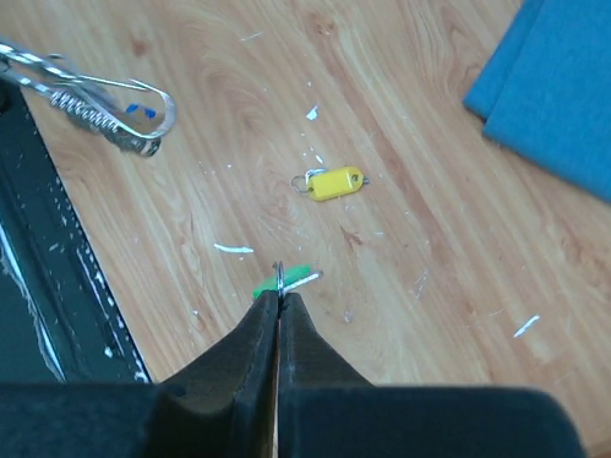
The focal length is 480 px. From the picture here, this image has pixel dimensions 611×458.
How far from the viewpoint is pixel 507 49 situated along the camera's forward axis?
414 mm

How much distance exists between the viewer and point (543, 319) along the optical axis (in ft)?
1.269

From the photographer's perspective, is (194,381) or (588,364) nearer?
(194,381)

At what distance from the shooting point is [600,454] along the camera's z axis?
0.366 meters

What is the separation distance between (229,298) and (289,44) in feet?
0.769

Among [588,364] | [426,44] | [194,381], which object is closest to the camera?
[194,381]

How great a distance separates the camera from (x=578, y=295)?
38.9 centimetres

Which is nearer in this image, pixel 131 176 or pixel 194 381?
pixel 194 381

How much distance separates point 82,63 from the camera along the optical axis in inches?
17.47

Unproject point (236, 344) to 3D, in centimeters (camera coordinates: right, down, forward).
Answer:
(-1.4, 2.4, 9.8)

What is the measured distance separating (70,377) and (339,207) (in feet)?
0.882

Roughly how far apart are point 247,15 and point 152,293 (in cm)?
26.7

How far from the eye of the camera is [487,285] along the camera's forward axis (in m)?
0.393

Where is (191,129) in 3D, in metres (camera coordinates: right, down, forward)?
(-0.102, -0.089, 0.427)

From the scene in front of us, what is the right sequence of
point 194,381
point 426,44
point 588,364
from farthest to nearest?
point 426,44 > point 588,364 > point 194,381

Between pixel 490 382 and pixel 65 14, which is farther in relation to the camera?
pixel 65 14

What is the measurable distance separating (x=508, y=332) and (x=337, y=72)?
26.7cm

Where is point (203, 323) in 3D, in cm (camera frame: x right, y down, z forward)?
(-8.5, 8.0, 39.8)

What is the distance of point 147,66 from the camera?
440 millimetres

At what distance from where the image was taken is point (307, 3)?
44.4cm

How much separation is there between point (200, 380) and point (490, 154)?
38.7cm

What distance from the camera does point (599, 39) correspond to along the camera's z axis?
40.8 cm

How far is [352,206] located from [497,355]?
170 mm
